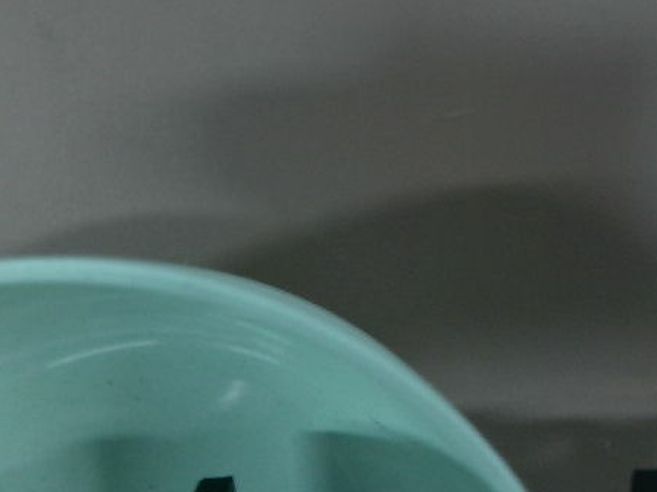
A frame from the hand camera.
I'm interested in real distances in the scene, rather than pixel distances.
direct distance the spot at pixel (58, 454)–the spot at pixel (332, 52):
11 cm
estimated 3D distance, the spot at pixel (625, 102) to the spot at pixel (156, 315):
12 cm
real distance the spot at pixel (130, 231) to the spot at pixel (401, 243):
6 cm
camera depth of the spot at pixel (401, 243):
16 cm
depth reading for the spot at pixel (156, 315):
16 cm
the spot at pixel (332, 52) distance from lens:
15 cm
